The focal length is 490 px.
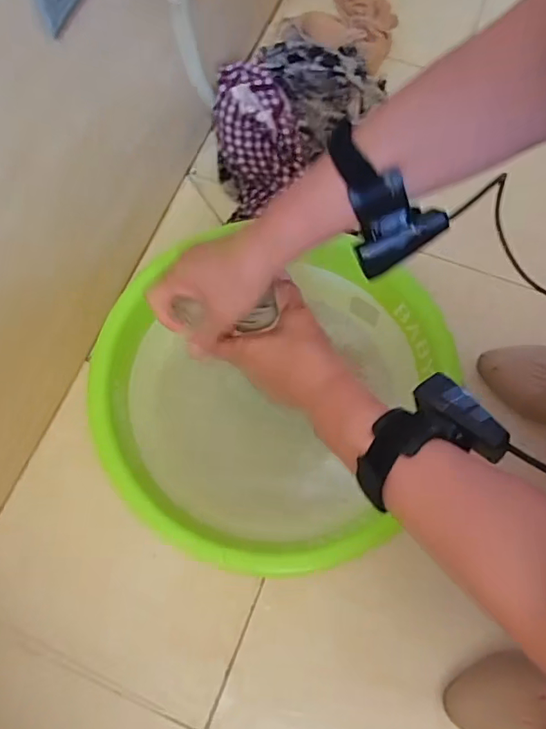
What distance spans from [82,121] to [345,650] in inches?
24.35

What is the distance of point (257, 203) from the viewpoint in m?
0.611

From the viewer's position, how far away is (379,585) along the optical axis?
1.667ft

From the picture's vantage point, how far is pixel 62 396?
588mm

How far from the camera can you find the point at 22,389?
0.566 metres

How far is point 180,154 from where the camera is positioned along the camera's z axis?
64.9 cm

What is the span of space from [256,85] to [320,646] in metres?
0.622

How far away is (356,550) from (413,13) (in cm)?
92.3

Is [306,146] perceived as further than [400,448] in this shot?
Yes

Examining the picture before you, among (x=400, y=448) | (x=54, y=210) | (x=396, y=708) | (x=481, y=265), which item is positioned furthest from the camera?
(x=481, y=265)

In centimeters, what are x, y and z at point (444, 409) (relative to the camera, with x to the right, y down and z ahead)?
(12.0, 3.2, 34.5)

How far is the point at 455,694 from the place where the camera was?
48.1 cm

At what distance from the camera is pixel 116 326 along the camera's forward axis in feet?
1.614

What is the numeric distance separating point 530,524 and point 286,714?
0.369 m

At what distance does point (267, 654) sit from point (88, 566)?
21.5 centimetres

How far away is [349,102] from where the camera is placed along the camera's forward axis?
659 mm

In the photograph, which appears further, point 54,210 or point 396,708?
point 54,210

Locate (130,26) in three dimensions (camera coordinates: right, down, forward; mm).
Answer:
(-143, -338, 497)

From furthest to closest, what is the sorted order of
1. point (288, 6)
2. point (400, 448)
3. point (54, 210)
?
point (288, 6), point (54, 210), point (400, 448)

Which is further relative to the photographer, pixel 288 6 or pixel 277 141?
pixel 288 6

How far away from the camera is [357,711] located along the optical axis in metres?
0.485

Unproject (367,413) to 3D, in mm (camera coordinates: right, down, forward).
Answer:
(66, 34, 341)

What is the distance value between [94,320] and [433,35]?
805 mm
